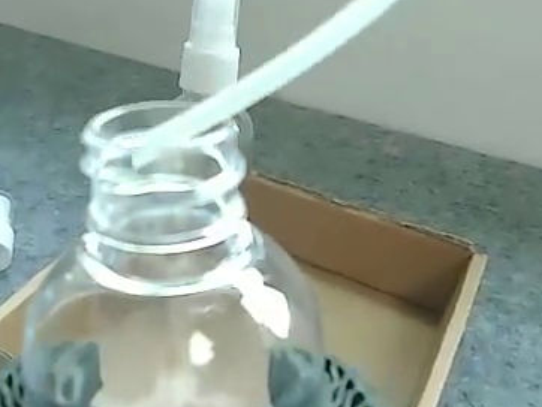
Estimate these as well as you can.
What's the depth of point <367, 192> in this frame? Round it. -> 42 cm
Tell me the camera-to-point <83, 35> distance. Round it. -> 54 cm
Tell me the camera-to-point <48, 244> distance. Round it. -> 34 cm
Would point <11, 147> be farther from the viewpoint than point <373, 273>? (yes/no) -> Yes
